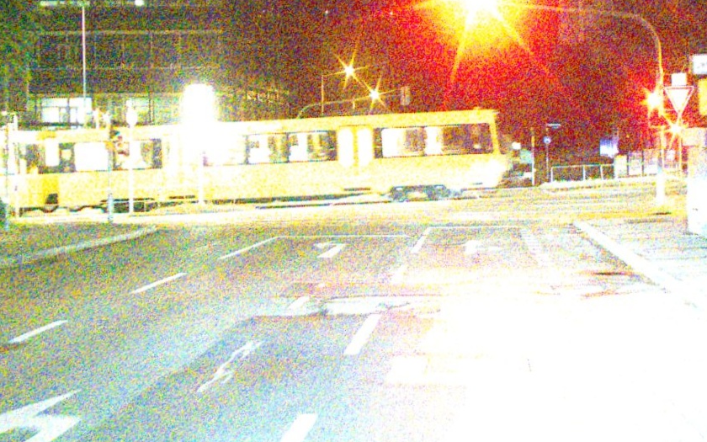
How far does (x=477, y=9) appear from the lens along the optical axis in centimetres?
3650

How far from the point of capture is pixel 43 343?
12513 millimetres

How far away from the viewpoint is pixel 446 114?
180 ft

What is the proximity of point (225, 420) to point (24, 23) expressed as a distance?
1582 centimetres

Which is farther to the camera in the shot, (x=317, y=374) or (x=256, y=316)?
(x=256, y=316)

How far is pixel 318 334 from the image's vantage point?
1256 cm

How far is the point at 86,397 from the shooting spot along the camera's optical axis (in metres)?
9.47

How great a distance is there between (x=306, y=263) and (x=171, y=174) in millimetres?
36491

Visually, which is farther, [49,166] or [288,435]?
[49,166]

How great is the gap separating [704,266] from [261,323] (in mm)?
6730

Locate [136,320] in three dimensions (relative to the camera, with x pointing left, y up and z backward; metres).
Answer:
(2.14, -0.94, -14.12)

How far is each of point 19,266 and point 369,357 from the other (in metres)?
13.0

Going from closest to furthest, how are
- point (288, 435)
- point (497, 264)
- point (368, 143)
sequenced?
1. point (288, 435)
2. point (497, 264)
3. point (368, 143)

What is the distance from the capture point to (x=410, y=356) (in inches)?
436

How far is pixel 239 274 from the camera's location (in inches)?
776

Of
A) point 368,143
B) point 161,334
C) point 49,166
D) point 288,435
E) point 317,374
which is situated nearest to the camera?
point 288,435

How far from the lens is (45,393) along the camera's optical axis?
32.1 ft

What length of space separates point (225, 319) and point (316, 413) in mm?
5442

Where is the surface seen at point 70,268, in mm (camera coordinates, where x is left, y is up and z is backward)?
(4313, -682, -21816)

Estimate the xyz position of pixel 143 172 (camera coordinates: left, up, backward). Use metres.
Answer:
(8.50, 1.93, -57.41)

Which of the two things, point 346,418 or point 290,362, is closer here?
point 346,418

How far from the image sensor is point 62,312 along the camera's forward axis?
1505cm

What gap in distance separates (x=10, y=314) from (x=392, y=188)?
41.0 m
